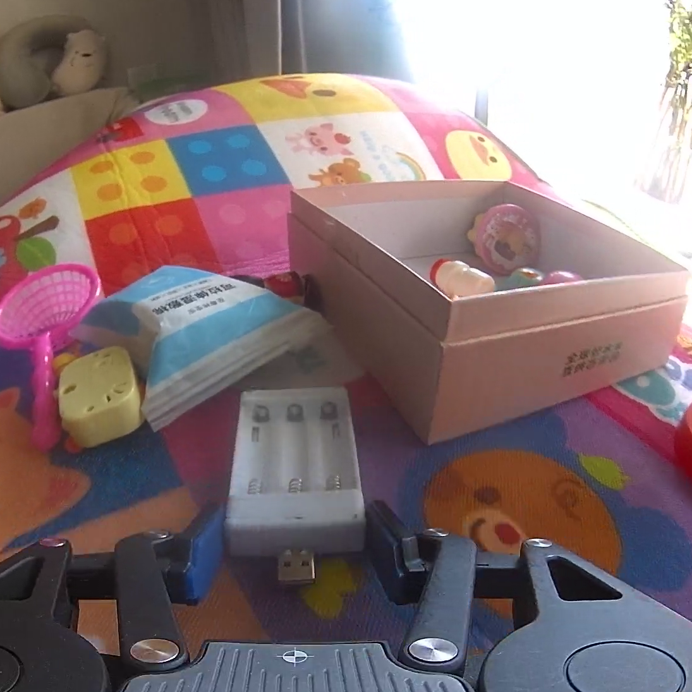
From the white battery charger near (295, 462), how far is the small red-and-white toy near (459, 276) in centimeters? Return JSON. -> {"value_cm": 19.6}
From the round pink toy near (507, 235), how far is the yellow cheese-shaped block near (99, 396) in centimeters? Return JSON. -> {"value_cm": 30.2}
From the blue-and-white tissue pack near (197, 336), how far is the open pink box near (532, 355) in centimeters? Return JSON. -> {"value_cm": 14.7}
Report the depth value at the white battery charger. [centimeters] Return JSON. -> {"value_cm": 15.2}
Which of the bright cartoon-print mat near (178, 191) and the open pink box is at the front, depth-wise? Return JSON. -> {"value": "open pink box"}
Who's closer to the camera, the small red-and-white toy near (459, 276) or the blue-and-white tissue pack? Return JSON. -> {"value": "blue-and-white tissue pack"}
Not the length, the width: how wide is the white battery charger in centimeters? Return JSON. -> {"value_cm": 4.0}
